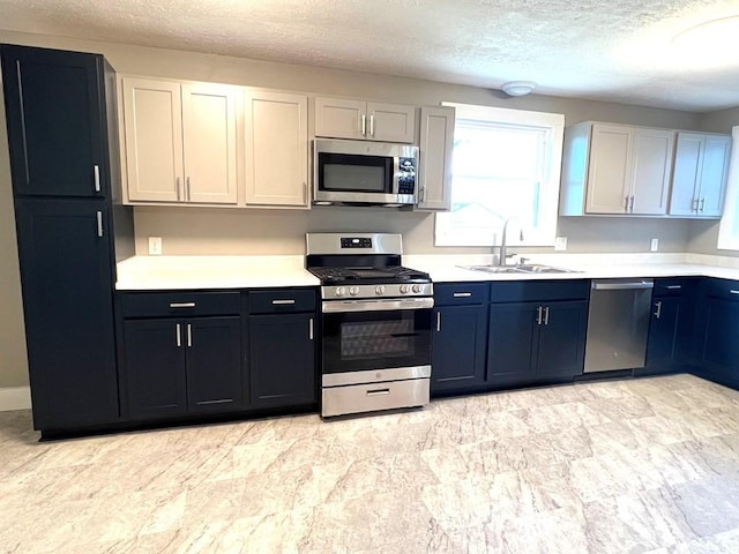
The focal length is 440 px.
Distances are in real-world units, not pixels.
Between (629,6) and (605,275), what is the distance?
74.7 inches

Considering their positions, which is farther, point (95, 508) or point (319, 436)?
point (319, 436)

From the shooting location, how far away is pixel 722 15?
7.50 ft

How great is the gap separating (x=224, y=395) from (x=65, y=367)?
2.89ft

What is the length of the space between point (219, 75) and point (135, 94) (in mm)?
631

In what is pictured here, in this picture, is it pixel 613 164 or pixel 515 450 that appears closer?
pixel 515 450

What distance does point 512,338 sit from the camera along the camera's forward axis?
10.8ft

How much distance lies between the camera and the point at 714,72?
310 cm

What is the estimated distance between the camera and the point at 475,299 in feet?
10.4

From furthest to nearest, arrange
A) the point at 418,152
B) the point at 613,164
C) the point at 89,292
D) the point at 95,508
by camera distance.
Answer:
the point at 613,164 > the point at 418,152 > the point at 89,292 > the point at 95,508

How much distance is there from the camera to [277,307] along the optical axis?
2.74 m

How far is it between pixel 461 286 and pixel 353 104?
1.45 m

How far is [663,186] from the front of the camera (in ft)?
12.8

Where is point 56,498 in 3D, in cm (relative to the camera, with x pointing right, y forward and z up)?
(-145, 205, -102)

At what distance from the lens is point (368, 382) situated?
2918 mm

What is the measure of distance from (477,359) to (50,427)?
8.88 feet

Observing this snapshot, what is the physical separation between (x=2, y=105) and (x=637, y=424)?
451 centimetres

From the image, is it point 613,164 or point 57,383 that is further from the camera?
point 613,164

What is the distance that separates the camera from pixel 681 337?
3.76m

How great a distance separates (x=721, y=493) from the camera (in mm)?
2188

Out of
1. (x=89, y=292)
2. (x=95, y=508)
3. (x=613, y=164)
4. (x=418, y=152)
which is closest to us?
(x=95, y=508)

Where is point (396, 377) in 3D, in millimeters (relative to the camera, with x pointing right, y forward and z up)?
(182, 2980, -679)

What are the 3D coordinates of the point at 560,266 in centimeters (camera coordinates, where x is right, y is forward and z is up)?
(173, 402, 10)
